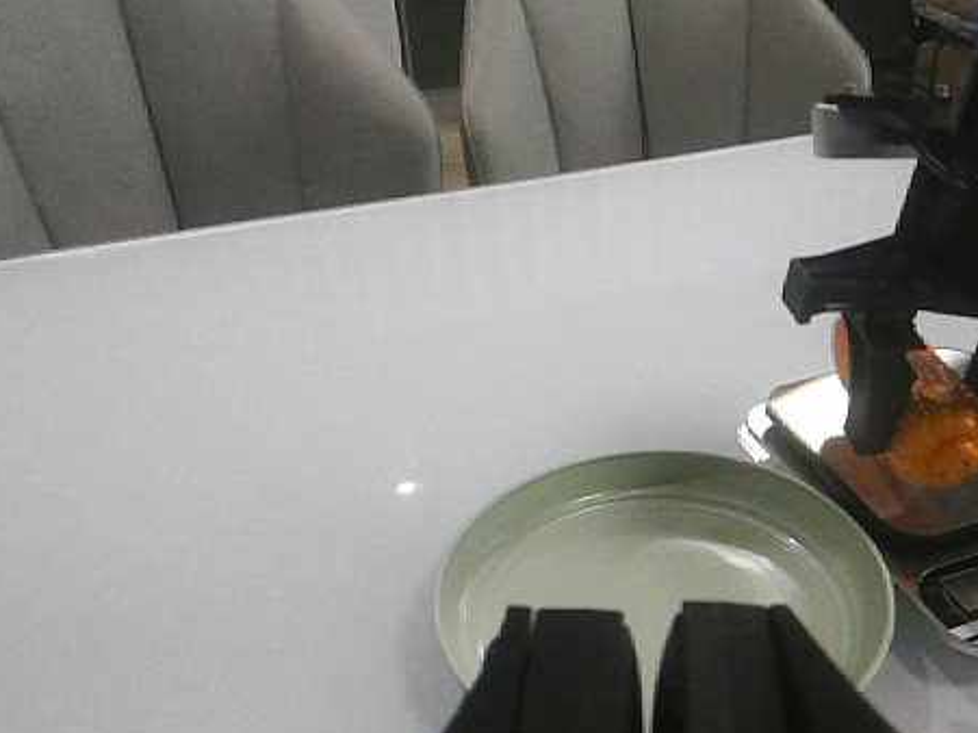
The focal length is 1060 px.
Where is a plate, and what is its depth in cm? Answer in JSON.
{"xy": [645, 532], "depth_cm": 52.2}
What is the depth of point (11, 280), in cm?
78.2
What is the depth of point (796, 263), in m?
0.417
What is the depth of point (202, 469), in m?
0.585
